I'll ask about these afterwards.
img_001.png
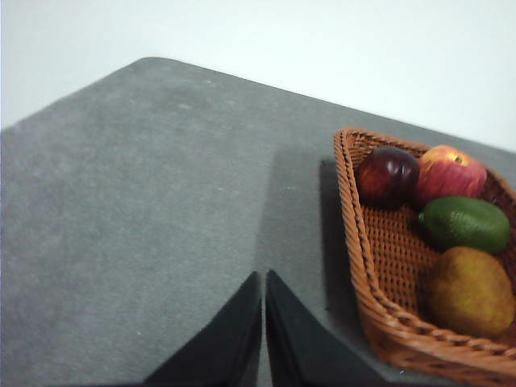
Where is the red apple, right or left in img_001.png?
right

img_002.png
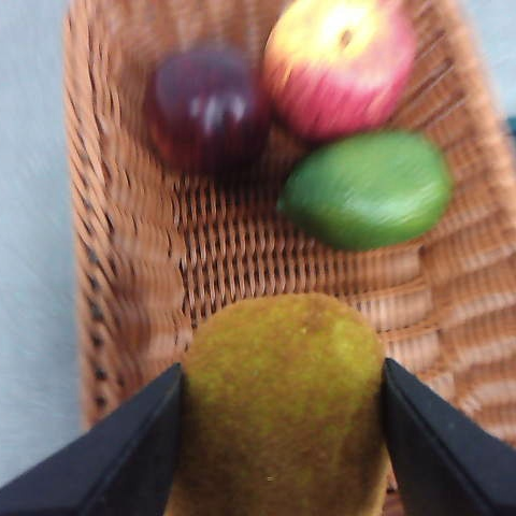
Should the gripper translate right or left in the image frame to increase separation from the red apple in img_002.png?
left

